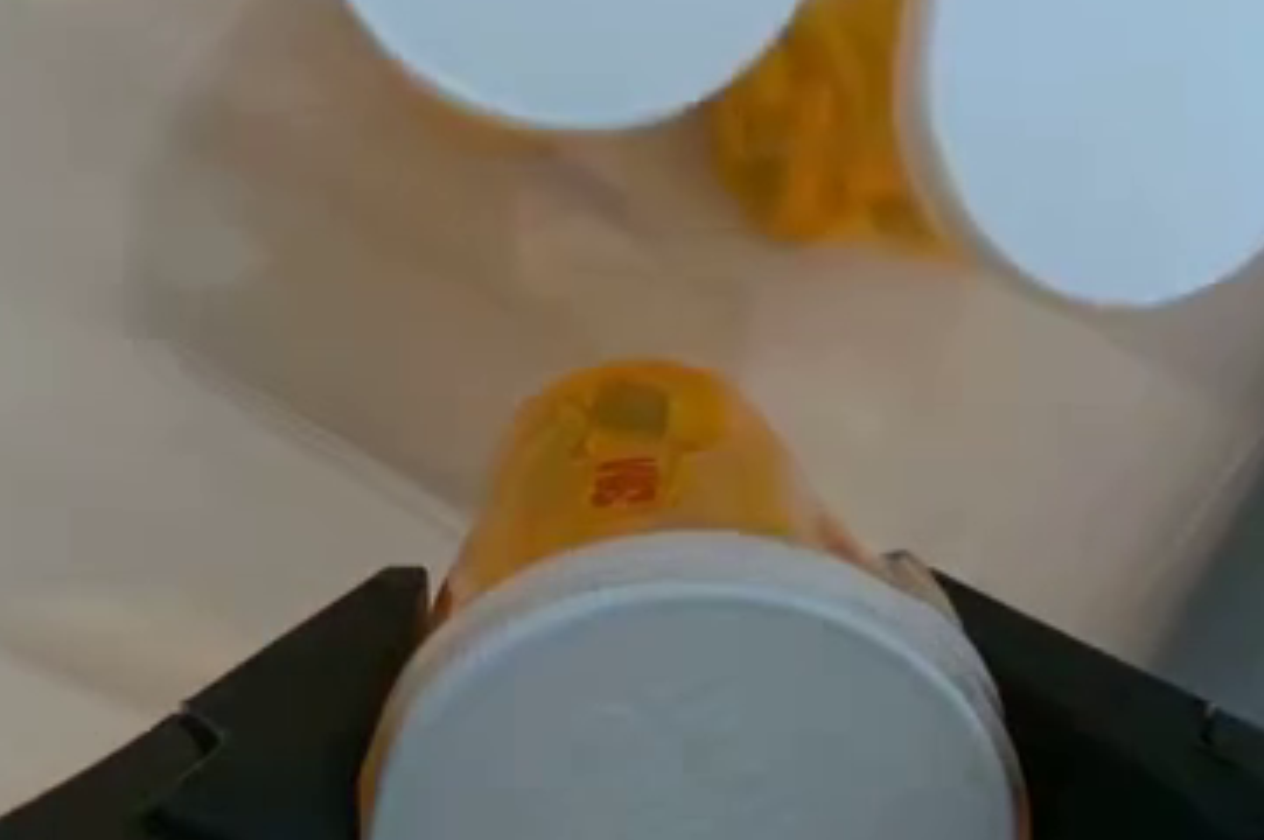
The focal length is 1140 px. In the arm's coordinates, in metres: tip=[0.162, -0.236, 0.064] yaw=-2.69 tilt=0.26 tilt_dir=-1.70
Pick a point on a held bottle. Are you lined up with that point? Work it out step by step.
Held bottle: pixel (684, 743)
Spot straight below the gripper: (675, 606)
Gap right in the image: about -0.009 m
Gap up in the image: about 0.003 m
Image right, in the arm's axes = (cos(yaw), sin(yaw)) = (cos(-2.69), sin(-2.69)) = (-0.900, -0.436)
Image up, in the arm's axes = (-sin(yaw), cos(yaw)) = (0.436, -0.900)
Move = gap right * image right + gap up * image up = -0.009 * (-0.900, -0.436) + 0.003 * (0.436, -0.900) = (0.009, 0.001) m
Target = tip + move = (0.162, -0.236) + (0.009, 0.001) = (0.171, -0.235) m
Distance to move = sqrt(0.009^2 + 0.001^2) = 0.009 m
Lined up (within 0.02 m)? 0.009 < 0.02, so yes
